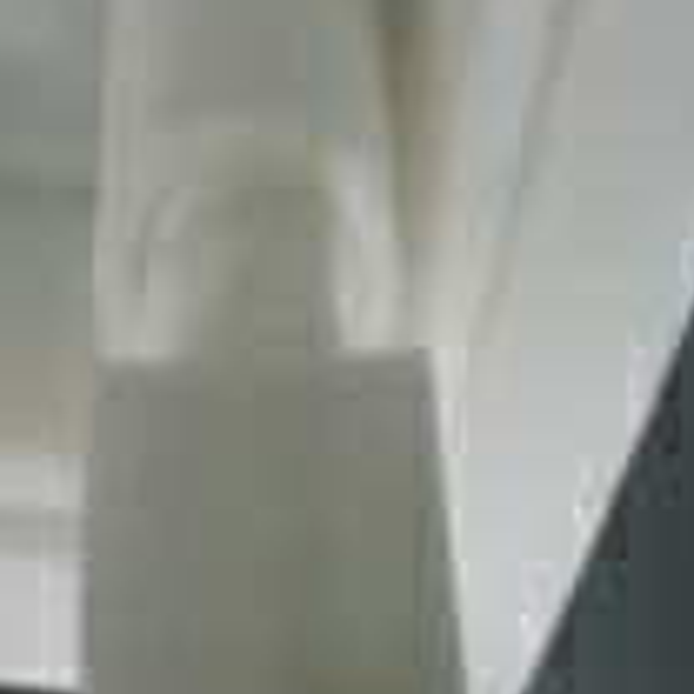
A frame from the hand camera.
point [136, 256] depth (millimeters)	107
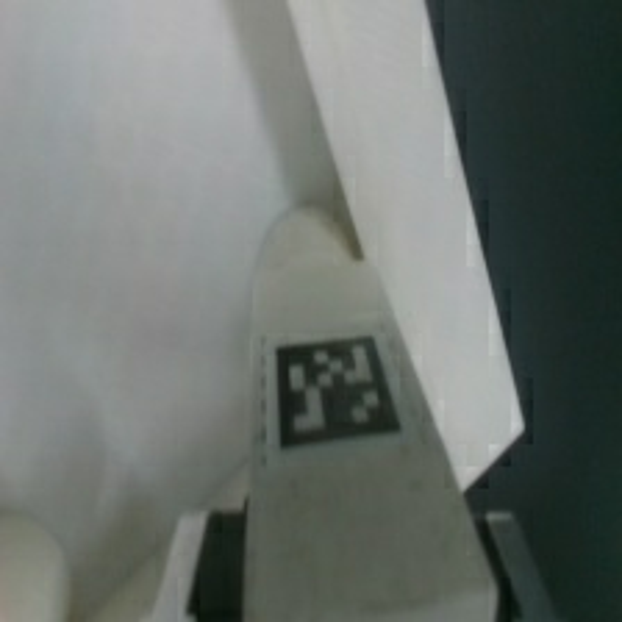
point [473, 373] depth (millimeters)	122
